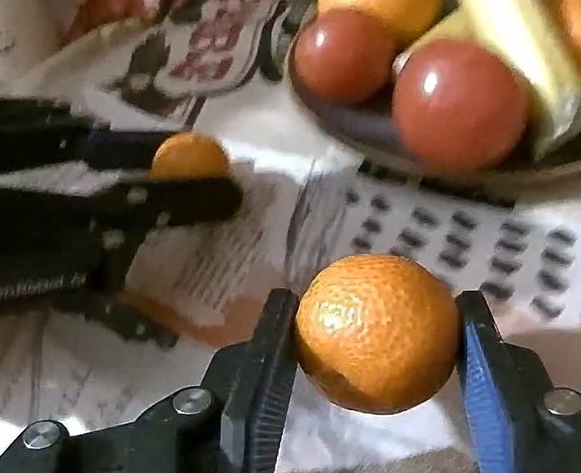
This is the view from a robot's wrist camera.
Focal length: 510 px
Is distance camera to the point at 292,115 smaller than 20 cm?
No
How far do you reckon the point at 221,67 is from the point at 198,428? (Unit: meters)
The straight-line distance between the point at 221,67 and the point at 198,428 is 0.265 m.
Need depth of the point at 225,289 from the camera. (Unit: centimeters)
The point at 225,289 is at a depth of 18.9 cm.
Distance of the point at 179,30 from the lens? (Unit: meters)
The point at 179,30 is at a depth of 0.338 m.
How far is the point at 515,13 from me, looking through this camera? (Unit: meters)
The point at 515,13 appears at a camera distance of 0.173 m.
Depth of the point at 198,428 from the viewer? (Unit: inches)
The point at 198,428 is at a depth of 3.1 in.
